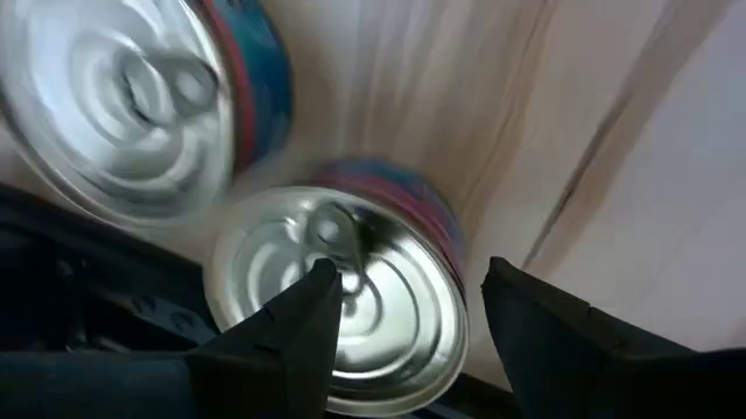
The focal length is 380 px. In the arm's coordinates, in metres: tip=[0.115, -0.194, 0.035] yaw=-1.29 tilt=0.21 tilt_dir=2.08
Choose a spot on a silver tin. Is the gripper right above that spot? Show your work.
Silver tin: at (391, 309)
Where the gripper would land: (413, 272)
Gap right in the image ≈ -0.007 m
Gap up in the image ≈ -0.015 m
Image right, in the arm's axes = (cos(yaw), sin(yaw)) = (cos(-1.29), sin(-1.29)) = (0.277, -0.961)
Image up, in the arm's axes = (-sin(yaw), cos(yaw)) = (0.961, 0.277)
Move = gap right × image right + gap up × image up = -0.007 × (0.277, -0.961) + (-0.015) × (0.961, 0.277) = (-0.016, 0.003) m
Goal = tip + move = (0.115, -0.194) + (-0.016, 0.003) = (0.099, -0.191) m
Length of the move = √((-0.016)² + 0.003²) = 0.016 m
Lined up (within 0.02 m)? 0.016 < 0.02, so yes
